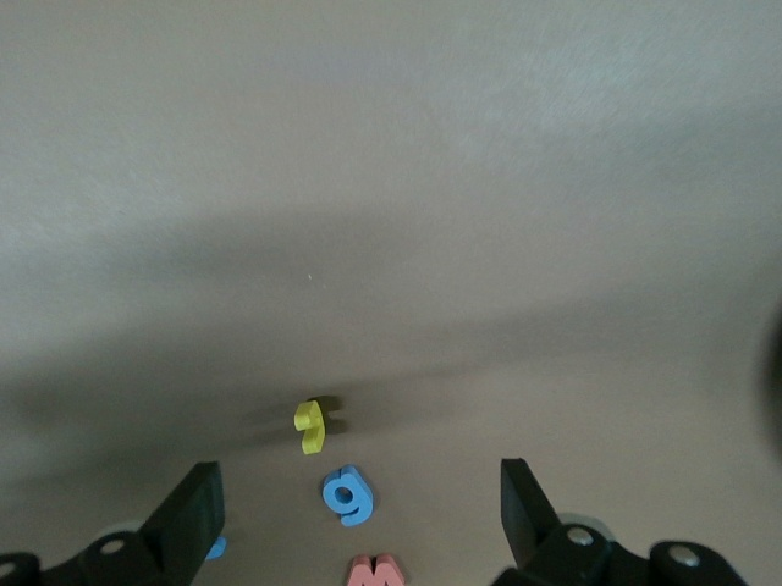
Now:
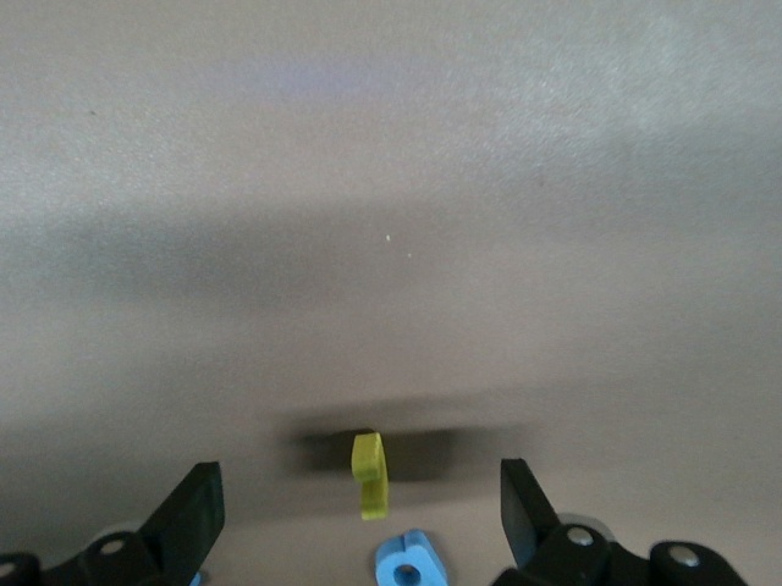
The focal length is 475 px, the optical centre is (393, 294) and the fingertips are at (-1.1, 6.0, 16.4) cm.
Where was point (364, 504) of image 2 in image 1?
[305, 445]
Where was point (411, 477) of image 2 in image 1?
[341, 424]
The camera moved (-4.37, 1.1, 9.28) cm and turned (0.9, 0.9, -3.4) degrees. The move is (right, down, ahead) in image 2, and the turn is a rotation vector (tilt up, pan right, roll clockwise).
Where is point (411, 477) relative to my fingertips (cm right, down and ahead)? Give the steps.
Same point in image 1: (341, 424)
Lens distortion: small
Without the rotation = (341, 424) rotated by (-0.9, -0.9, 3.4) degrees = (325, 429)
Parallax in x = 325 - 411 = -86 px
Pixels from centre = 325 - 393 = -68 px
Depth = (focal length * move right - pixels from centre * move ahead) / parallax = (475 * (-4.37) - (-68) * 9.28) / (-86) = (-2075.75 - (-631.04)) / (-86) = -1444.71 / (-86) = 16.8 cm
Right of the camera = (x - centre x) * depth / focal length = (411 - 393) * 16.8 / 475 = 0.6 cm
Down from the camera = (y - centre y) * depth / focal length = (477 - 294) * 16.8 / 475 = 6.5 cm
Offset = (right, down, depth) - fingertips = (0.6, 6.5, 16.8) - (-1.1, 6.0, 16.4) = (1.7, 0.5, 0.4) cm
Between the fingers? yes
